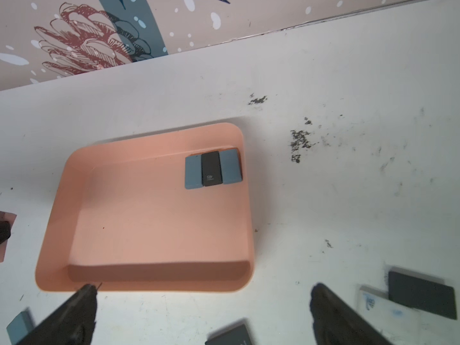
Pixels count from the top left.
* **distance from fingertips to the blue-grey block at pixel (229,156):** 0.217 meters
* **the blue eraser at pixel (20,327) vertical displacement from end effector boresight, wrist camera:** down: 0.203 meters
* **L/R offset from the jaws to the blue eraser at pixel (20,327):** left: 0.237 meters
* **the dark eraser at pixel (420,293) depth (from camera):** 0.195 meters
